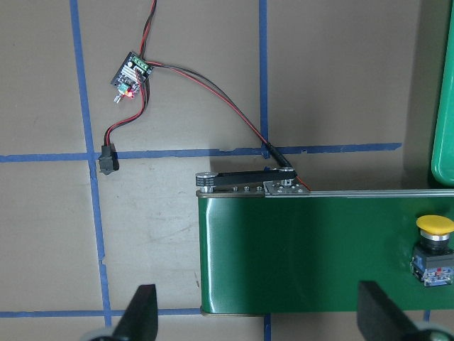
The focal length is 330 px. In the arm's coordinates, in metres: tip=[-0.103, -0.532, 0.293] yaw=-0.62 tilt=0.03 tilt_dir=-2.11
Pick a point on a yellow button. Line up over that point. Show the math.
Yellow button: at (433, 224)
Where the gripper would land: (240, 193)
Error right in the picture ≈ 0.220 m
Error up in the picture ≈ -0.037 m
Picture right, in the arm's axes = (cos(yaw), sin(yaw)) = (cos(-0.62), sin(-0.62)) = (0.814, -0.581)
Picture up, in the arm's axes = (-sin(yaw), cos(yaw)) = (0.581, 0.814)
Move = error right × picture right + error up × picture up = 0.220 × (0.814, -0.581) + (-0.037) × (0.581, 0.814) = (0.158, -0.158) m
New position = tip + move = (-0.103, -0.532) + (0.158, -0.158) = (0.055, -0.690) m
Length of the move = √(0.158² + (-0.158)²) = 0.223 m
Lined up already (within 0.02 m)? 0.223 ≥ 0.02, so no
